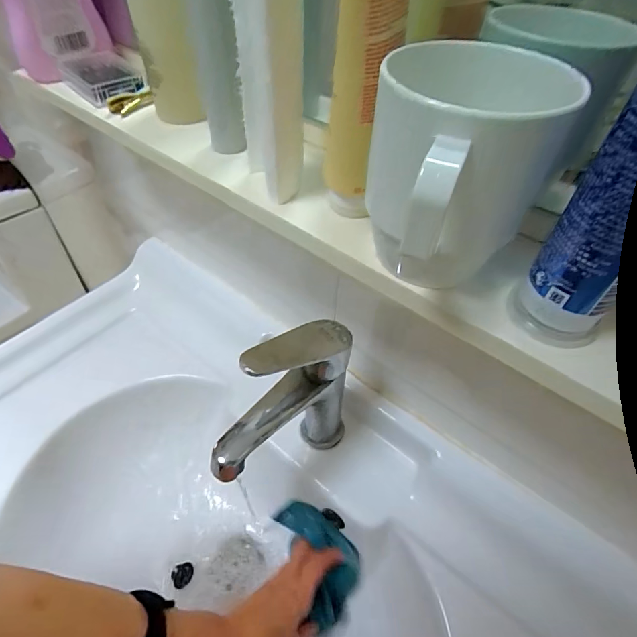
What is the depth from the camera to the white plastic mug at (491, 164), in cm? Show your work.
Opposite edges: (448, 39), (448, 288)
Physical span parallel to the image plane ≈ 12.1 cm
Span in pixels = 288 − 39 = 249 px
Focal length ≈ 410 px
Depth = focal length × physical span ÷ span in pixels = 410 × 12.1 ÷ 249 = 19.9 cm
